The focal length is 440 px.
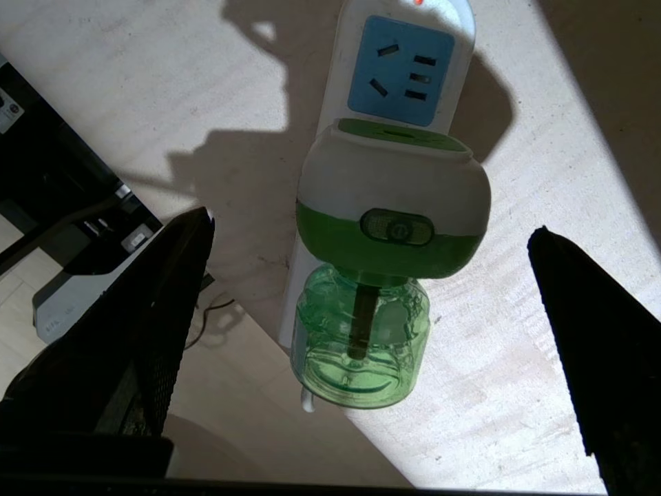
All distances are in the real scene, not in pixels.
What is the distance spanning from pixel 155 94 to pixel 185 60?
0.065 feet

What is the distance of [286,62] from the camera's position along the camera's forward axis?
0.187m

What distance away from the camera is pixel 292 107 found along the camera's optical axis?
0.638 feet

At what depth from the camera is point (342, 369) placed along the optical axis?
0.139 metres

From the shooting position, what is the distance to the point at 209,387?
1252 millimetres

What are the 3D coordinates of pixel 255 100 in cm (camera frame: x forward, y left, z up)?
(19.3, 3.2, 6.4)

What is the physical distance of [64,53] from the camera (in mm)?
187

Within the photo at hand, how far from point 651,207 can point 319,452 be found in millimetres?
1302

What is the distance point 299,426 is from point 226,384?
24.9 cm

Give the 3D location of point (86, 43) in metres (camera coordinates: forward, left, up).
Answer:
(0.186, 0.103, 0.086)

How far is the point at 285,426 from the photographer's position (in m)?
1.295

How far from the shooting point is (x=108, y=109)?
0.645 feet

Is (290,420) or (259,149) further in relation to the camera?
(290,420)

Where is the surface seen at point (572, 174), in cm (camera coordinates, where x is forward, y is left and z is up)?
(19.7, -10.9, 3.3)

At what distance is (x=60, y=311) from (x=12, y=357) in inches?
19.86

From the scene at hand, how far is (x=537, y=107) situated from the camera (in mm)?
186

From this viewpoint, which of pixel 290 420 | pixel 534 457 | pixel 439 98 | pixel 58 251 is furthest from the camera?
pixel 290 420

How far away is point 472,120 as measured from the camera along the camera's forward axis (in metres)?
0.189

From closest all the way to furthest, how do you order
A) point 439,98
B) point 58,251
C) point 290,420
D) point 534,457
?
1. point 439,98
2. point 534,457
3. point 58,251
4. point 290,420

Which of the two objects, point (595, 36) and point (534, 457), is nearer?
point (595, 36)

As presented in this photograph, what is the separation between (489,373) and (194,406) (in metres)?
1.222

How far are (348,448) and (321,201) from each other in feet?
4.421

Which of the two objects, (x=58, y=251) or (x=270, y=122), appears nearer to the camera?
(x=270, y=122)
